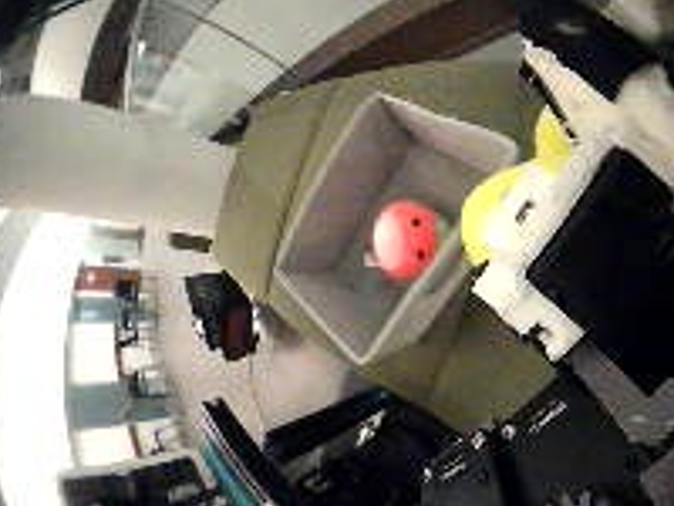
1. What's the length of the vector from the spot at pixel (331, 163) to the red ball toy at (406, 237) in centimeters?
It's about 16.5 cm.
2. Okay, the spot at pixel (331, 163) versus the spot at pixel (345, 359): which one's closer to the camera?
The spot at pixel (331, 163) is closer.
3. How far is the red ball toy at (406, 237) from where the picture was taken in centimeters?
The camera is 35.4 cm from the red ball toy at (406, 237).
4. closest to cam between the spot at pixel (358, 264) and the spot at pixel (331, 430)?
The spot at pixel (331, 430) is closer.
5. Assess if the spot at pixel (449, 177) is at a larger distance from the camera than the spot at pixel (190, 355).
Nope
6. 70 cm: is the spot at pixel (453, 349) farther than that from the camera?
Nope
7. If I drew a straight line from the spot at pixel (453, 349) to the spot at pixel (345, 359), how long would it be in centimeters?
approx 26.1 cm
